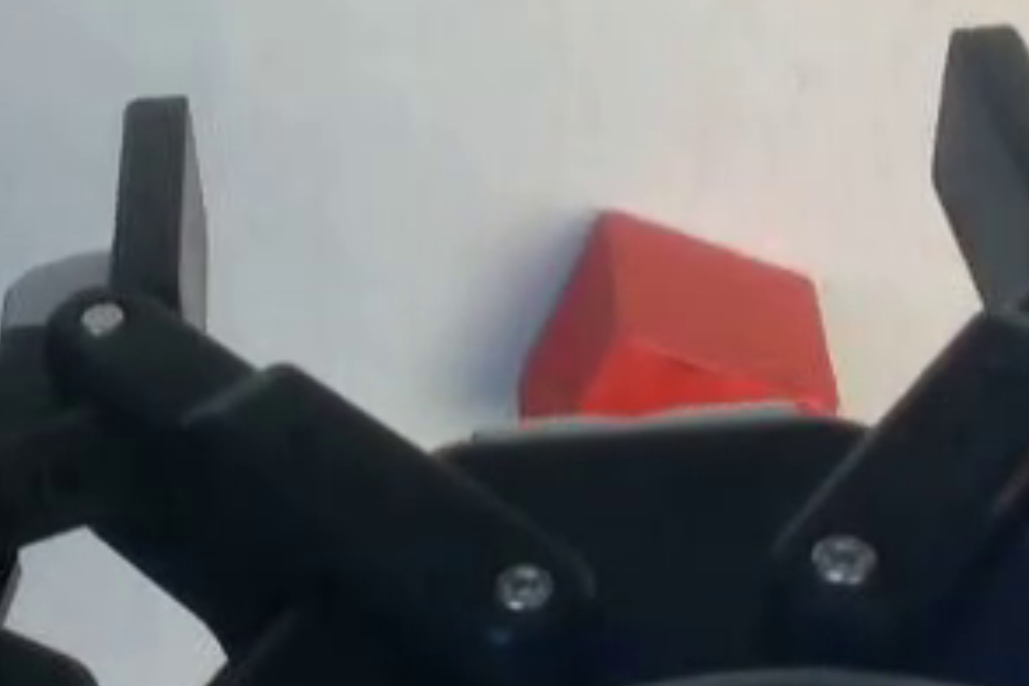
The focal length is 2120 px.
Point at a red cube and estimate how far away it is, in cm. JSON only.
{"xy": [677, 323], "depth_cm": 43.1}
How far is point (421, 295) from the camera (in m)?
0.47
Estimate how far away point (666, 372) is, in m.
0.42
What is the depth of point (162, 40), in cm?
44.1
